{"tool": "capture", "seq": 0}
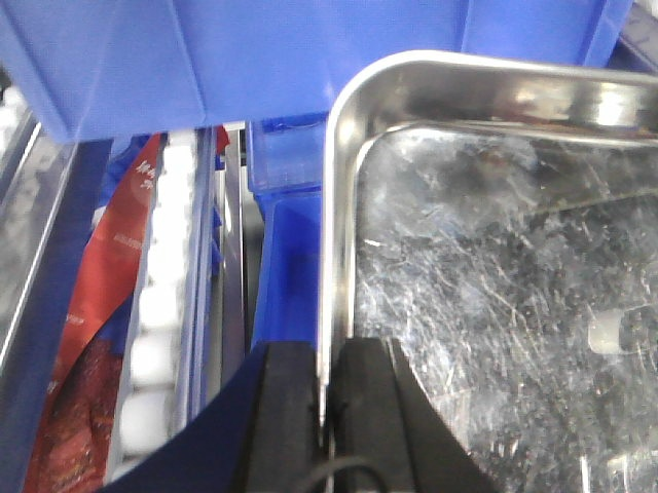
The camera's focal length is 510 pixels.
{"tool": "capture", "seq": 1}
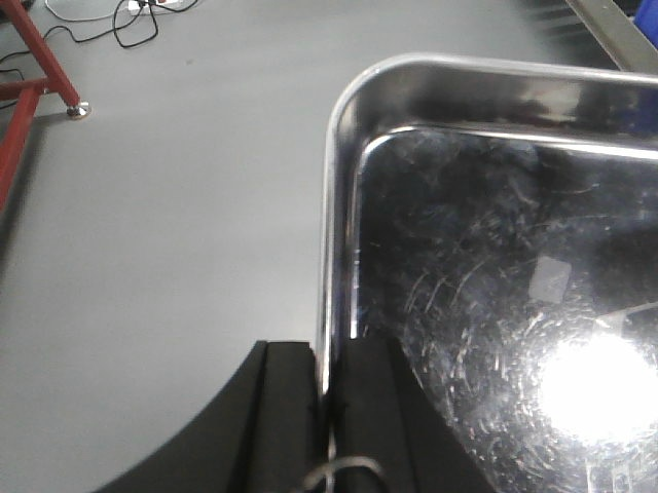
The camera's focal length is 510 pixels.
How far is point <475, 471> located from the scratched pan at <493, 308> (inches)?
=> Approximately 3.5 inches.
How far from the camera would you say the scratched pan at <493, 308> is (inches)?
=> Approximately 6.3 inches.
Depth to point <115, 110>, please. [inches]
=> Maybe 67.2 inches.
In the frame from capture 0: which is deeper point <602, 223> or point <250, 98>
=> Farther: point <250, 98>
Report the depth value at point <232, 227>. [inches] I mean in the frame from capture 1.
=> Roughly 54.1 inches.
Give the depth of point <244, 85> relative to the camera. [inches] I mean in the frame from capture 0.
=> Maybe 14.5 inches.
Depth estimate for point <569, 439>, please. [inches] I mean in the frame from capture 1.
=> Around 5.8 inches.
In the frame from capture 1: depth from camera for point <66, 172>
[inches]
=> Roughly 62.1 inches.
